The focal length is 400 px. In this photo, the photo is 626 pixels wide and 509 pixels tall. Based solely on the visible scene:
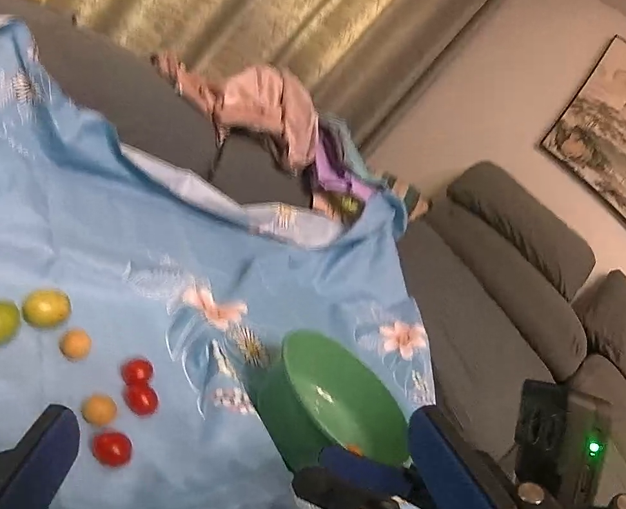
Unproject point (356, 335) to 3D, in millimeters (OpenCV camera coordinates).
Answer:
(100, 178, 865)

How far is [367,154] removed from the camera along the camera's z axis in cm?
171.8

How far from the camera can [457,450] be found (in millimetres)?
82

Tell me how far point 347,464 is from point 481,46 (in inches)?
75.97

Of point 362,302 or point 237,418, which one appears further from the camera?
point 362,302

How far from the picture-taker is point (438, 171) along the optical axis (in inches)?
62.11

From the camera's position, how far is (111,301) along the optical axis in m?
0.377

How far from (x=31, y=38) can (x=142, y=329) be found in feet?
1.513

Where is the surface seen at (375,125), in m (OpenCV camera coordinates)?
(0.284, -0.561, 1.650)

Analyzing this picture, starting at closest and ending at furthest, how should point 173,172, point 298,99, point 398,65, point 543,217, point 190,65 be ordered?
point 173,172, point 298,99, point 190,65, point 543,217, point 398,65

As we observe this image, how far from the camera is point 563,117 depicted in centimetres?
133.2

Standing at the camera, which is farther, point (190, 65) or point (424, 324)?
point (190, 65)

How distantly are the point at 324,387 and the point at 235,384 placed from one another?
0.600 feet

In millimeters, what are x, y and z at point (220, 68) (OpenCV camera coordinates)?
(-265, -587, 1111)

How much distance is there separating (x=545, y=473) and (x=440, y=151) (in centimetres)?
160.7

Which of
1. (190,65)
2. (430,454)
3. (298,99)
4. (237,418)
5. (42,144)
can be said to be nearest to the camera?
(430,454)

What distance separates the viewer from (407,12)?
1335 millimetres

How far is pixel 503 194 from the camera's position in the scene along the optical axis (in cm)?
126.5

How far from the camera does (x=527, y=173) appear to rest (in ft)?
4.566

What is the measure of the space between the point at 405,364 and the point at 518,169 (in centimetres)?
103.6

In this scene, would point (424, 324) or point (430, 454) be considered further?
point (424, 324)

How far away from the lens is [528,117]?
4.649ft

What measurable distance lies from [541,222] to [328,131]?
812 millimetres
